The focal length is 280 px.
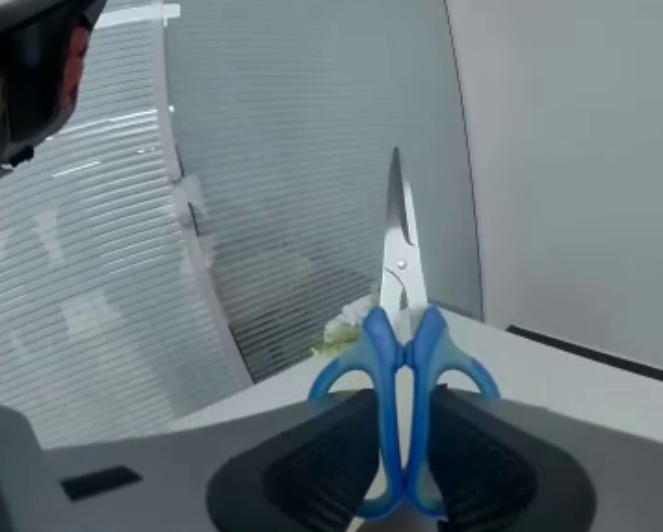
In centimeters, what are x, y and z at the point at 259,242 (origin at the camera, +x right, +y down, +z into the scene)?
(-20.2, -6.3, 79.1)

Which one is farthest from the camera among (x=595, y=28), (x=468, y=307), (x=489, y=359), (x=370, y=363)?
(x=468, y=307)

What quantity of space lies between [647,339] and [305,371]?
1.319 m

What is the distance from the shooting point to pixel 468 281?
125.4 cm

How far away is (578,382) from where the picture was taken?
0.896 ft

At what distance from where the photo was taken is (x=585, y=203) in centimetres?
78.7

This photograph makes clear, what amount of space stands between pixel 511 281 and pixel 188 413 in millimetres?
1403

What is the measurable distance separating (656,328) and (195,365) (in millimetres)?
1642

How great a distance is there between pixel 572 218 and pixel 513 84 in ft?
2.052

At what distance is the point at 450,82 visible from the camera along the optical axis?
0.976 meters

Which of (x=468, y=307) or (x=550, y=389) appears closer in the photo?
(x=550, y=389)

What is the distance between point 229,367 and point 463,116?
1.309m

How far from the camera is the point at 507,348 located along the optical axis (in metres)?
0.397

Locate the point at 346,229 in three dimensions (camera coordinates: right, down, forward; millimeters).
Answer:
(46, -117, 903)

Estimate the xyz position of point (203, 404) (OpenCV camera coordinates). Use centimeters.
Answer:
(-39.6, 40.9, 80.1)

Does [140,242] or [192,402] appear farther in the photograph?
[192,402]

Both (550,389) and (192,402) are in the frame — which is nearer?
(550,389)

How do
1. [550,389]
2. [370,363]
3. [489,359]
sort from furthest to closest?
[489,359]
[550,389]
[370,363]

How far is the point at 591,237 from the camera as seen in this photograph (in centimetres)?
79.6

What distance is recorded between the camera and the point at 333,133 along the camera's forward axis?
2.678 ft

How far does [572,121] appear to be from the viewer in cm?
73.9

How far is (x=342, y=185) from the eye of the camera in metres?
0.865

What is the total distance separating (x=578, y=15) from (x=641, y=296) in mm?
1141
